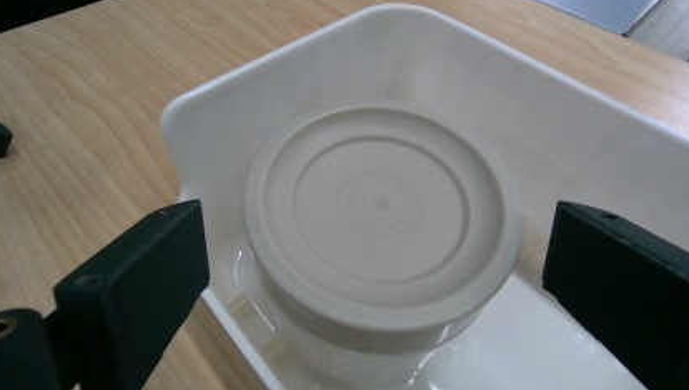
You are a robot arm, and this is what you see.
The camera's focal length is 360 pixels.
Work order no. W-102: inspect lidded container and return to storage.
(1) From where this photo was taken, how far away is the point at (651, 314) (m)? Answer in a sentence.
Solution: Along the camera's viewing axis, the point at (651, 314) is 0.066 m out.
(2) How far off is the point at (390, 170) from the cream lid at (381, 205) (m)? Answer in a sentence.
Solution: The Euclidean distance from the cream lid at (381, 205) to the point at (390, 170) measures 0.014 m.
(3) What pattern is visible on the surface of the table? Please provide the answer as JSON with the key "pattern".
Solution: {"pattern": "wood grain"}
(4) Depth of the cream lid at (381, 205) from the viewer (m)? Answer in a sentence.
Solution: The camera is separated from the cream lid at (381, 205) by 0.106 m.
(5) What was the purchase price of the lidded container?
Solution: Cannot be determined from the photo.
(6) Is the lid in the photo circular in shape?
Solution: Yes, it is circular.
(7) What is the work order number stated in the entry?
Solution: The work order number is W-102.
